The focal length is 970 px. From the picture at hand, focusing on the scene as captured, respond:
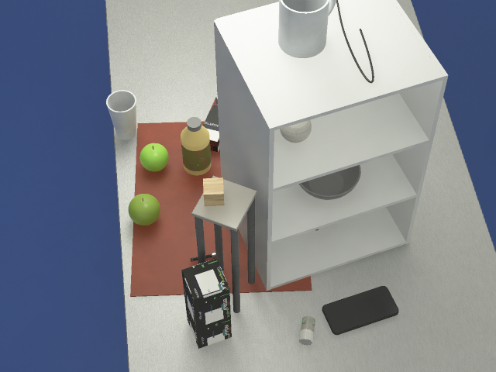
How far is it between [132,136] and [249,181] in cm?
48.2

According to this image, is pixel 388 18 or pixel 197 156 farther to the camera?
pixel 197 156

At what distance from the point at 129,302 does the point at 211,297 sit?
264 millimetres

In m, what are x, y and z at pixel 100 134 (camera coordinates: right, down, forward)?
(-0.463, -0.162, 3.037)

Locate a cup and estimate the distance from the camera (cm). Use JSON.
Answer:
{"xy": [123, 113], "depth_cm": 209.2}

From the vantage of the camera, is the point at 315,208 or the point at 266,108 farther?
the point at 315,208

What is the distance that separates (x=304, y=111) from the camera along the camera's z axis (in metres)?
1.556

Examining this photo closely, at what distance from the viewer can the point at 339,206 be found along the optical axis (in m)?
1.849

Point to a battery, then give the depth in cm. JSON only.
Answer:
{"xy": [307, 330], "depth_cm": 186.0}

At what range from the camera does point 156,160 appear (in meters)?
2.079

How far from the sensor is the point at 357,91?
158.1 centimetres

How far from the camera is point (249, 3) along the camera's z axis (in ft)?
8.006

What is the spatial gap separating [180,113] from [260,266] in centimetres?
47.9

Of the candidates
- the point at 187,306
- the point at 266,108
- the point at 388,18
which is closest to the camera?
the point at 266,108

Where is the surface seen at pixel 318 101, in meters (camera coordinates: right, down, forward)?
(0.115, -0.136, 1.567)

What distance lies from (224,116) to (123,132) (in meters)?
0.397

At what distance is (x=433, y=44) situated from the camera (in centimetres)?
326.2

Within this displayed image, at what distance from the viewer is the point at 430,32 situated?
329.7cm

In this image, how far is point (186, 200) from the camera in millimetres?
2074
